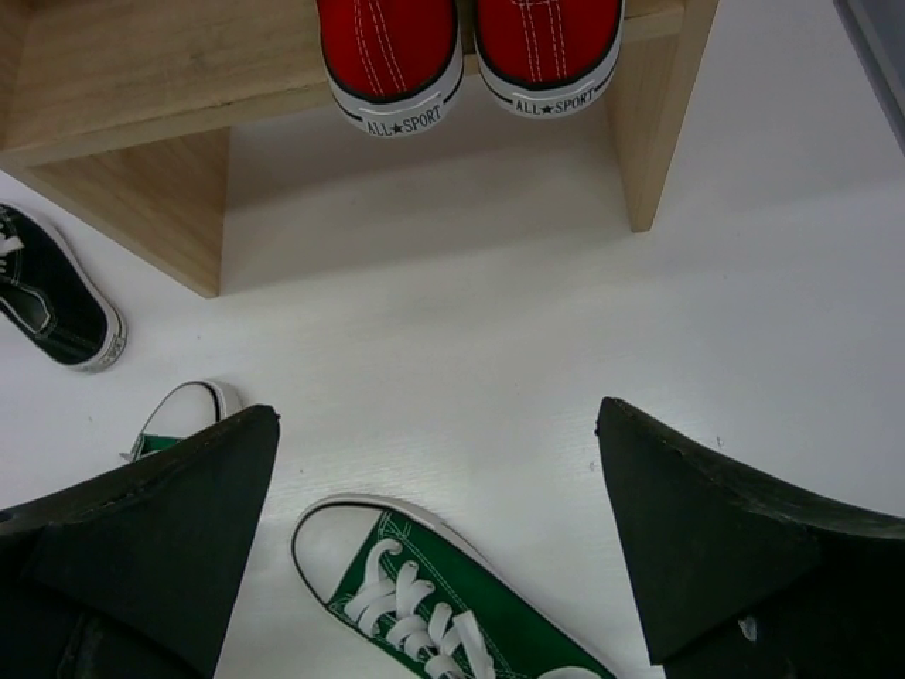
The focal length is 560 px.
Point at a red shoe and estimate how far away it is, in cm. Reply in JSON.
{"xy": [390, 50], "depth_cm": 21.7}
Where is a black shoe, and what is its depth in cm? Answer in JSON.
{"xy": [48, 296], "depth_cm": 47.1}
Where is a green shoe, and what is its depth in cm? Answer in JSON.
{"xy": [382, 562], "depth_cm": 36.7}
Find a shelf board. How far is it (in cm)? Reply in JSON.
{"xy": [118, 74], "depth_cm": 31.1}
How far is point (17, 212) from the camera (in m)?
0.546
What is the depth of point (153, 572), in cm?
8.9
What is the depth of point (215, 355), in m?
0.490
